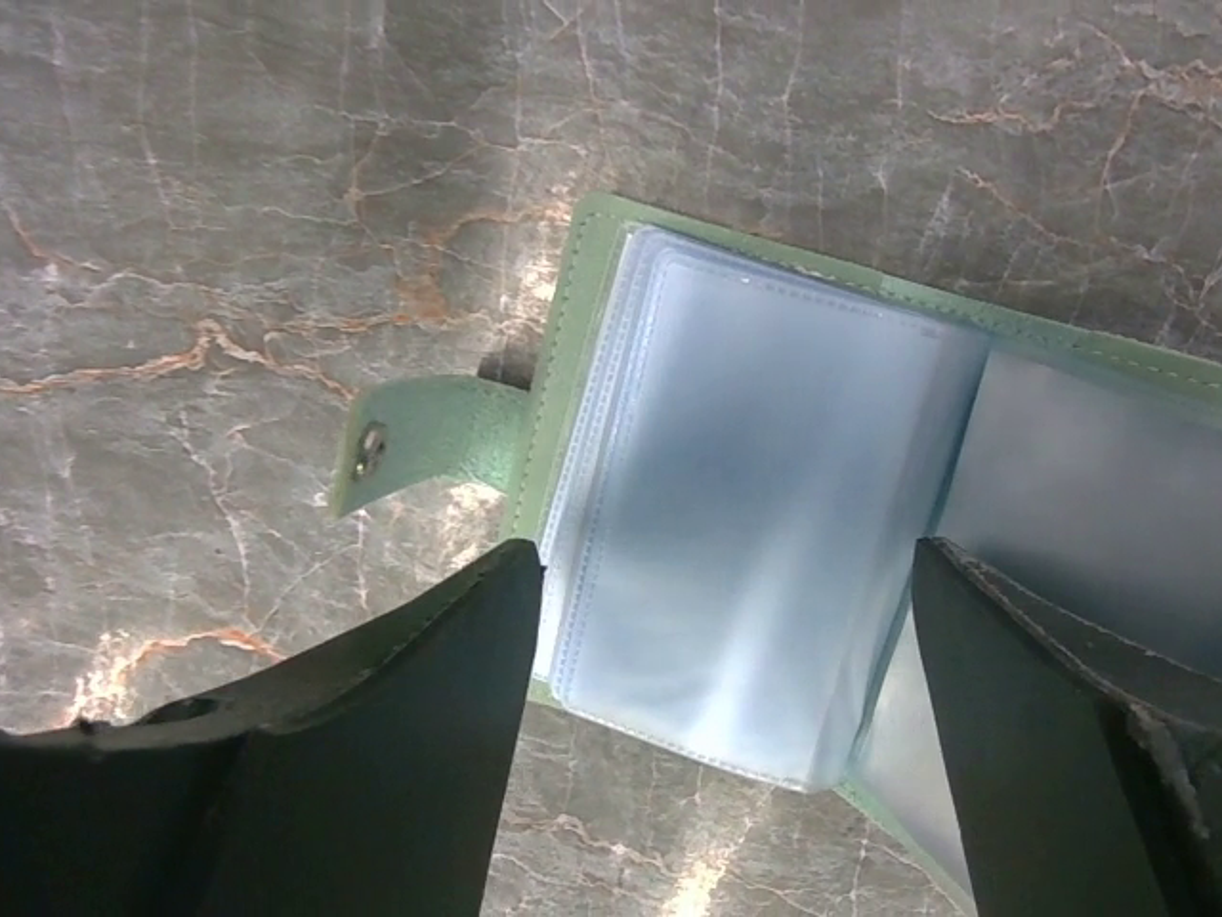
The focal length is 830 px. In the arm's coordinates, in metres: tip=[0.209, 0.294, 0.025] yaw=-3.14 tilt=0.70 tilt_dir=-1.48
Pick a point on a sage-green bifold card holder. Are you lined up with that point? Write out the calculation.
Sage-green bifold card holder: at (789, 411)
Going straight down, the gripper lands at: (726, 556)
Error right in the picture: about 0.011 m
Error up in the picture: about 0.027 m
Picture right, in the arm's axes = (cos(yaw), sin(yaw)) = (cos(-3.14), sin(-3.14)) = (-1.000, -0.002)
Picture up, in the arm's axes = (-sin(yaw), cos(yaw)) = (0.002, -1.000)
Move = error right * picture right + error up * picture up = 0.011 * (-1.000, -0.002) + 0.027 * (0.002, -1.000) = (-0.011, -0.027) m
Goal = tip + move = (0.209, 0.294) + (-0.011, -0.027) = (0.198, 0.267) m
Length of the move = sqrt((-0.011)^2 + (-0.027)^2) = 0.029 m
Lined up (within 0.02 m)? 0.029 >= 0.02, so no
